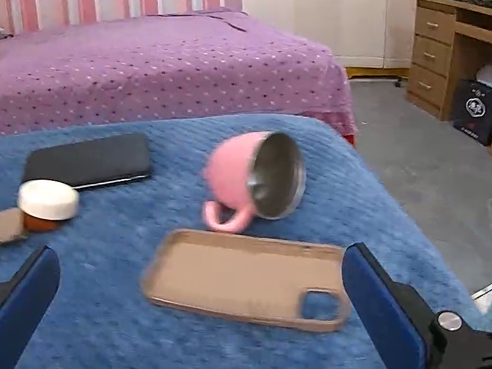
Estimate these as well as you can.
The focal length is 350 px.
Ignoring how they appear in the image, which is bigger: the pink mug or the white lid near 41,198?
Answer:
pink mug
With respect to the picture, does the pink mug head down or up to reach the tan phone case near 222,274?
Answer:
down
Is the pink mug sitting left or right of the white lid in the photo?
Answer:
right
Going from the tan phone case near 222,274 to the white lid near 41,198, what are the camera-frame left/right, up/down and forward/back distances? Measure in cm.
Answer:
16.8 to the left, 4.9 up and 5.5 forward
